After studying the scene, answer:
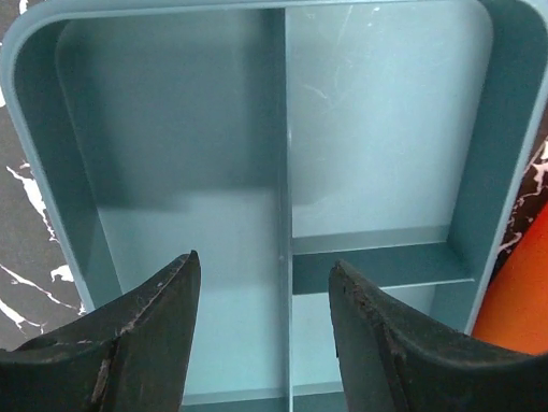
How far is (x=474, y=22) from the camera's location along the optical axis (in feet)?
0.458

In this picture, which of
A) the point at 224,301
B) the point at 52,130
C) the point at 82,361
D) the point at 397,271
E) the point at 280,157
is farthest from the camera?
the point at 224,301

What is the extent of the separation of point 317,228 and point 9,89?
12.0 centimetres

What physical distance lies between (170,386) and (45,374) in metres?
0.064

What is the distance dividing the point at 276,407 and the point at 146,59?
0.630ft

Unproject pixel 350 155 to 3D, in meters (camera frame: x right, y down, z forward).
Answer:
(0.029, -0.019, 0.163)

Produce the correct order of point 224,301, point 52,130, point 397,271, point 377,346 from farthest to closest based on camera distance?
point 224,301, point 397,271, point 52,130, point 377,346

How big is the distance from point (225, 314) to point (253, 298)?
0.017 meters

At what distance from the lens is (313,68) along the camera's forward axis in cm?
14.4

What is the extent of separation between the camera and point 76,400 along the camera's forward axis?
0.055 meters

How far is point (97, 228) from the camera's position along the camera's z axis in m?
0.164

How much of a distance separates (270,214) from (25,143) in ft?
0.299

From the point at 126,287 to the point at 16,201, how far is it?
58 mm

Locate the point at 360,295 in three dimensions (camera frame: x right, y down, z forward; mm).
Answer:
(21, 22, 103)

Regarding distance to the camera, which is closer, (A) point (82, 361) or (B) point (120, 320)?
(A) point (82, 361)

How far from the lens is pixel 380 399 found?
0.079 metres

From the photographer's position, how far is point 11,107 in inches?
4.45

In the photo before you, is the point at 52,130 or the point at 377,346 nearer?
the point at 377,346

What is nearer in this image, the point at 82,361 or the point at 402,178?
the point at 82,361

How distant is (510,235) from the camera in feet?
0.625

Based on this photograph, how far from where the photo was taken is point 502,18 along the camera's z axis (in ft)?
0.431

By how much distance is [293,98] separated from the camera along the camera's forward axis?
0.488 ft

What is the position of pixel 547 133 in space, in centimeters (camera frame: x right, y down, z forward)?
(10.7, -2.8, 16.5)
